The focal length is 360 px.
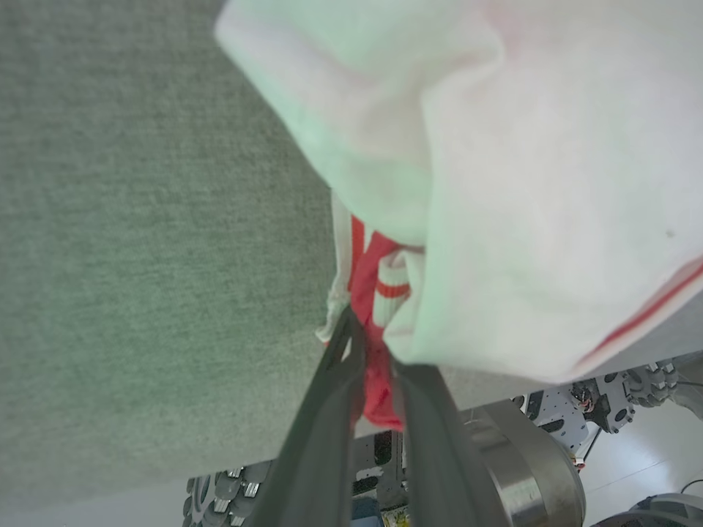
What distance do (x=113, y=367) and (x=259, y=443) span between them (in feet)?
0.179

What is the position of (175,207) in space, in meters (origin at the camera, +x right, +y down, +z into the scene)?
(-0.042, -0.013, 0.089)

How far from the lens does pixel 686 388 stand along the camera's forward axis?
74.6 centimetres

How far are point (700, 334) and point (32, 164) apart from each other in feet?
0.865

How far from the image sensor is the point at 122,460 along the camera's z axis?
121 mm

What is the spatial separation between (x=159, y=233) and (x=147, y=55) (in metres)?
0.039

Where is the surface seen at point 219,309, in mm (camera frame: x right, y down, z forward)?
(-37, 13, 104)

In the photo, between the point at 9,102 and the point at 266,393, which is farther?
the point at 266,393

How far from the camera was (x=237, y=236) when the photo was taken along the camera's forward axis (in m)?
0.094

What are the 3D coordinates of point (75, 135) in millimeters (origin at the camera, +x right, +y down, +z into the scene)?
(-58, -27, 78)

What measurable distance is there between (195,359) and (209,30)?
0.086m

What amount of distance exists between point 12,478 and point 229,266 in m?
0.099

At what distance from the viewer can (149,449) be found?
12.2 cm

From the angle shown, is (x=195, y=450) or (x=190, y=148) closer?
(x=190, y=148)

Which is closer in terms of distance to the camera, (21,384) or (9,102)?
(9,102)

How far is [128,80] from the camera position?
2.95 inches

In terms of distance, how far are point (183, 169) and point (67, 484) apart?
11.2 centimetres

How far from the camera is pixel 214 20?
7.2 cm

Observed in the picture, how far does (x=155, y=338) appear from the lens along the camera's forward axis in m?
0.105

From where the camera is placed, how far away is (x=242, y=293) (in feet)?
0.337

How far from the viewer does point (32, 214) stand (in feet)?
0.275
